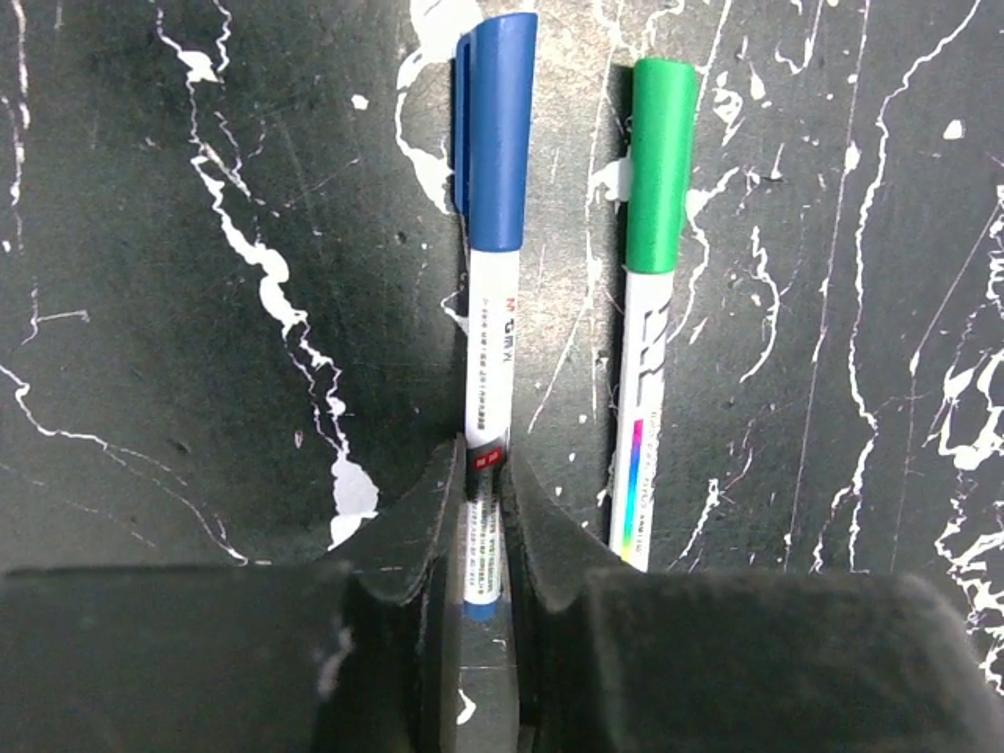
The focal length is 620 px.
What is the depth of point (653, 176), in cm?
12.3
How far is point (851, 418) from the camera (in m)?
0.173
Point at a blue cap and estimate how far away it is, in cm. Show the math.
Position in the image: (493, 94)
Edge pixels: (456, 128), (530, 133)
Apparent size = sqrt((530 - 456)**2 + (133 - 128)**2) = 74 px
Real size ~ 1.4 cm
Depth = focal length * real size / apparent size = 620 * 1.4 / 74 = 11.7 cm
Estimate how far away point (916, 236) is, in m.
0.153
